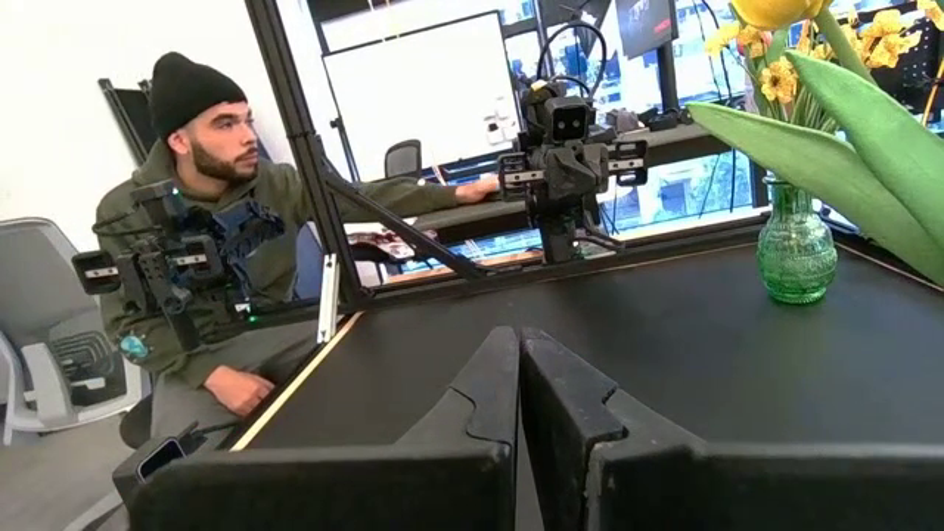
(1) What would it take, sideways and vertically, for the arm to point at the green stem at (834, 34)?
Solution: 9.7 cm right and 7.1 cm up should do it.
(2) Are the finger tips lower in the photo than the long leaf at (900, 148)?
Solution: Yes.
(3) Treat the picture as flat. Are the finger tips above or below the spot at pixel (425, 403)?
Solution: The finger tips appear above the spot at pixel (425, 403) in the picture.
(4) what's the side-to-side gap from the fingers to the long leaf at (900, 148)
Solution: Around 8.9 cm right.
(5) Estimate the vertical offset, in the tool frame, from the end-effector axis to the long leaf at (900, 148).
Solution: The up/down move of the end effector in its own frame that lines it up with the long leaf at (900, 148) is 4.2 cm up.
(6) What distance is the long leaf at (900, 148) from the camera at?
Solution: Roughly 11.3 cm.
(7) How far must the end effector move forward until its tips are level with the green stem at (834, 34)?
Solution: It's 6.6 cm.
